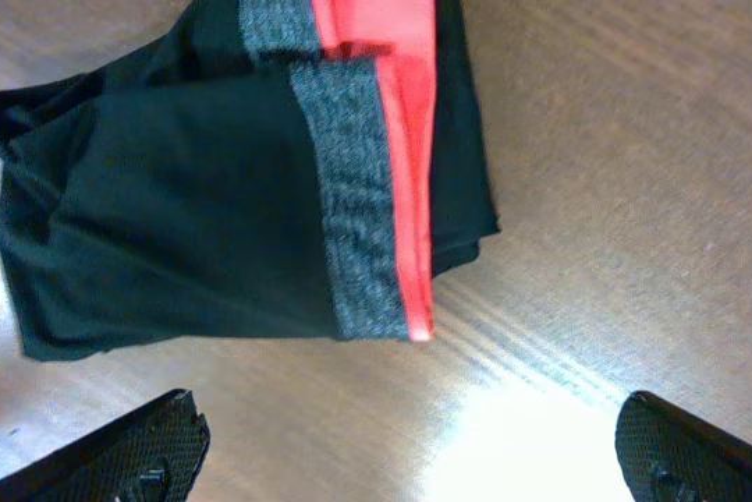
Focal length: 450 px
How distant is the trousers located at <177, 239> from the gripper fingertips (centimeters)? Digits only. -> 18.1
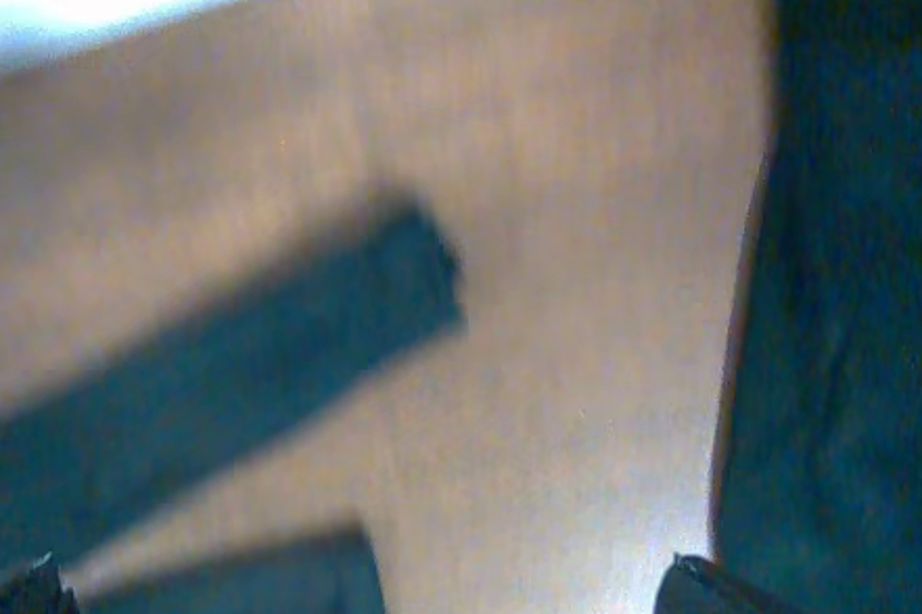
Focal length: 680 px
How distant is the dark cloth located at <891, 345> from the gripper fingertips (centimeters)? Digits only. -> 29.5
